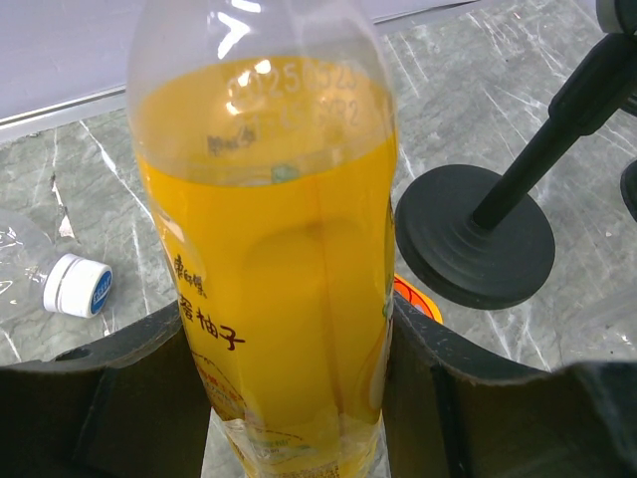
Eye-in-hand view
[request] If the cap @ (78, 283) swapped spots with whatever lies at the centre of the frame, would the centre item head left or right?
[reply] left
[request] If you slide a sheet of paper down over the printed photo from its top edge, which of the bottle @ (262, 121) or the cap @ (78, 283) gets hidden first?
[reply] the bottle
[request] If a grasp were aimed at the exact centre of this view, on which side of the gripper would the cap @ (78, 283) be, left or right?
[reply] left
[request] If you convert top-origin pixel y to y-up coordinates using y' = height - y, which has the larger y', the cap @ (78, 283) or the bottle @ (262, 121)?
[reply] the bottle
[request] If they were matching objects, which would take up more pixels in this wrist-camera shot, the cap @ (78, 283) or the bottle @ (262, 121)?
[reply] the bottle
[request] Switching sharp focus from the bottle @ (262, 121) to the cap @ (78, 283), should the focus distance move farther or nearer?
[reply] farther
